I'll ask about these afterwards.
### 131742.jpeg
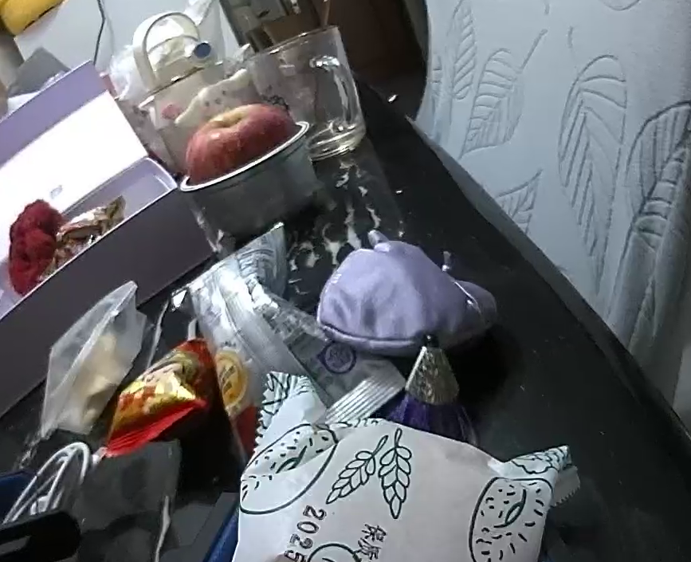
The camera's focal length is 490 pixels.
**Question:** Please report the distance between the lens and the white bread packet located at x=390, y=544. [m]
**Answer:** Maybe 0.076 m.

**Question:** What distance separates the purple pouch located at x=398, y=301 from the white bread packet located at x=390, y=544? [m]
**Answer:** About 0.093 m.

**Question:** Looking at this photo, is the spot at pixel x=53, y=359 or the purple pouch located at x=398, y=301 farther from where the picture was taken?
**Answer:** It's the spot at pixel x=53, y=359.

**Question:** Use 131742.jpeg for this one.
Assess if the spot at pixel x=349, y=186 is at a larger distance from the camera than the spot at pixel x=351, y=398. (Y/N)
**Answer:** Y

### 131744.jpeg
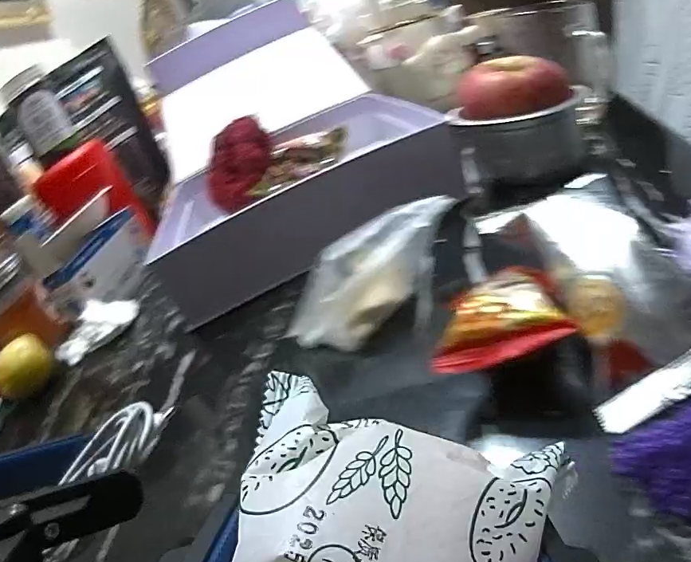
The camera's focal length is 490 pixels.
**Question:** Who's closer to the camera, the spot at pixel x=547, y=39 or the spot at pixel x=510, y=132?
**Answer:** Going with the spot at pixel x=510, y=132.

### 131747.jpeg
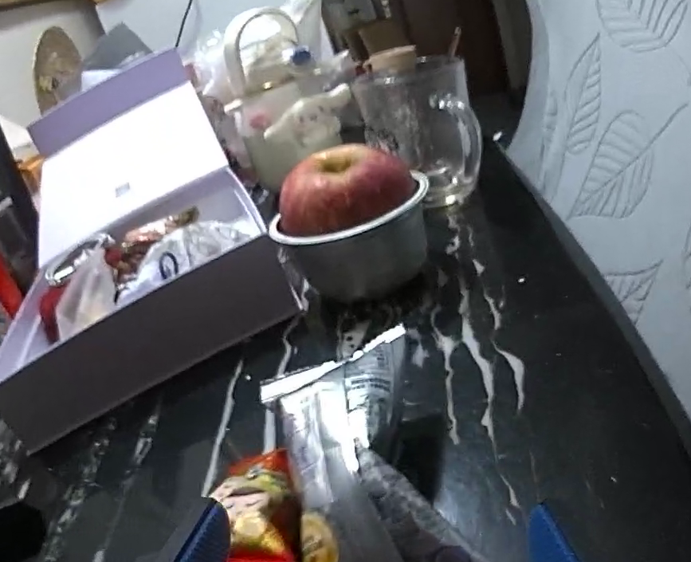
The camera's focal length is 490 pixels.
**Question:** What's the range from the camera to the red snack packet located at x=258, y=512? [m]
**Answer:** Depth: 0.145 m.

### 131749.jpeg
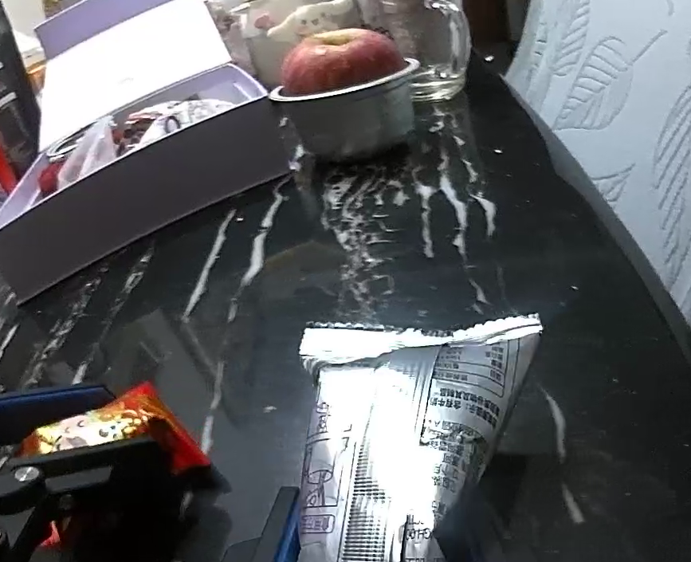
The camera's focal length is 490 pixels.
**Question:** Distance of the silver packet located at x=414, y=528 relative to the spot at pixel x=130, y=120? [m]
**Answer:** Somewhere around 0.427 m.

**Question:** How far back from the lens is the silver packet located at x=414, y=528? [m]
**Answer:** That's 0.072 m.

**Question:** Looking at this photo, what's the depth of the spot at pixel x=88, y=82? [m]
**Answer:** 0.487 m from the camera.

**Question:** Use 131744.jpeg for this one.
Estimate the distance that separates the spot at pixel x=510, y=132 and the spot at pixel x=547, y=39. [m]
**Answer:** approx 0.135 m

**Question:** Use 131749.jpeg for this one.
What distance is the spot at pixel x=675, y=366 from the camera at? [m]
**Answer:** Roughly 0.141 m.

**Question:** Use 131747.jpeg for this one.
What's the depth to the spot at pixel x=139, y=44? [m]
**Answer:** The depth is 0.665 m.

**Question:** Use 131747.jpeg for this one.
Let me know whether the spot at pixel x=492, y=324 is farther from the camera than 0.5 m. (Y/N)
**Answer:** N

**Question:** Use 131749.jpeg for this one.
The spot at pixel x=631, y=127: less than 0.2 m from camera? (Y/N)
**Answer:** N

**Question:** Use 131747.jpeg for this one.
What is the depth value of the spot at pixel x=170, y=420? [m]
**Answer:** Roughly 0.257 m.

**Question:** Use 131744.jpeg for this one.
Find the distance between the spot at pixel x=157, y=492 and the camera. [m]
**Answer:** 0.209 m or so.

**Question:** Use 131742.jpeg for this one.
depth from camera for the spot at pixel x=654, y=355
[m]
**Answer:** 0.298 m, roughly.

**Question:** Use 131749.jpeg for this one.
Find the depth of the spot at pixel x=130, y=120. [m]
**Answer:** About 0.397 m.

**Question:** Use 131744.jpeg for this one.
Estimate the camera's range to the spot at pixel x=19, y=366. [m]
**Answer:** Close to 0.348 m.

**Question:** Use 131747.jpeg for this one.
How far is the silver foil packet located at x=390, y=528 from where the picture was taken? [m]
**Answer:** Maybe 0.126 m.

